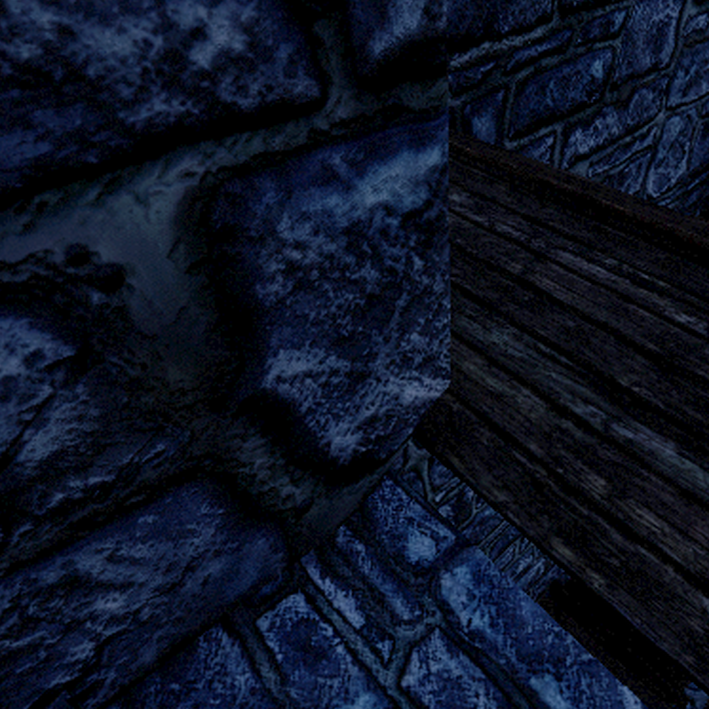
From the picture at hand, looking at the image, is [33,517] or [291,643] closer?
[33,517]

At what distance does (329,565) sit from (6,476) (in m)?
0.78

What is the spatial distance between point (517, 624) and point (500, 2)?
10.1 feet

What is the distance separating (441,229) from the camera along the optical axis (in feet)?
4.04

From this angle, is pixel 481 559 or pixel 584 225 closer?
pixel 481 559

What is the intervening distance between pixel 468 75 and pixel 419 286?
8.06 ft

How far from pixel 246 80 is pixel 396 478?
43.7 inches

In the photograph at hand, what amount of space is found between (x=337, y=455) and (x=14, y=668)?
2.08 ft

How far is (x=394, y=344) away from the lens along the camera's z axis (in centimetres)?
129

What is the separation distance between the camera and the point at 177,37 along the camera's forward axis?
72 cm

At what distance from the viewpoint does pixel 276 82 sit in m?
0.83

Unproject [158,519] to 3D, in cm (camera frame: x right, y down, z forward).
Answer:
(-33, 28, 113)

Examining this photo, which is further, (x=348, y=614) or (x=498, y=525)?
(x=498, y=525)

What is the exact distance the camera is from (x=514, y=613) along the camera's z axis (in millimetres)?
1348

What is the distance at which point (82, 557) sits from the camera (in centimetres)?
107

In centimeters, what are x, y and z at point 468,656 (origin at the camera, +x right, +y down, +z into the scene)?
(24, 60, 130)

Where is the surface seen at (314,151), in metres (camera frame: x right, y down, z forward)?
(-0.06, -0.32, 0.92)

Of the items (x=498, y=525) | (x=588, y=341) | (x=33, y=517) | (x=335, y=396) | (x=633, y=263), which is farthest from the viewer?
(x=498, y=525)

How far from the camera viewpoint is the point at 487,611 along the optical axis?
1359mm

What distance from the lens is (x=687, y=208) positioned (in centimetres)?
595

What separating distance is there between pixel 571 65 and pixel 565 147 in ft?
1.92

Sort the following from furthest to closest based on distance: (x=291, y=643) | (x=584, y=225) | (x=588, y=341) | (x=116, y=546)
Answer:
1. (x=584, y=225)
2. (x=588, y=341)
3. (x=291, y=643)
4. (x=116, y=546)

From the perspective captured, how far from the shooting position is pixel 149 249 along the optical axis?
2.79ft
